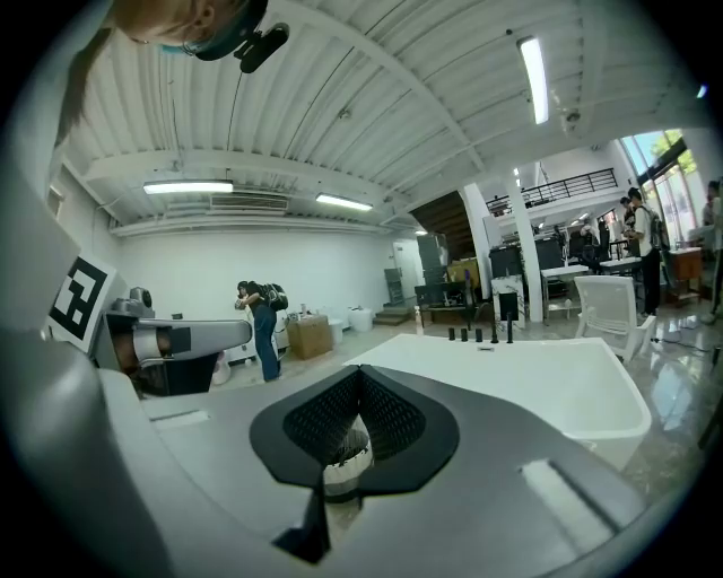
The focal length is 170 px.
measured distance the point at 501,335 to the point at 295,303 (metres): 3.6
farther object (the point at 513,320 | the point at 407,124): point at 513,320
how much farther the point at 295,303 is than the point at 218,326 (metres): 3.2
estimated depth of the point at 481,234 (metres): 3.2
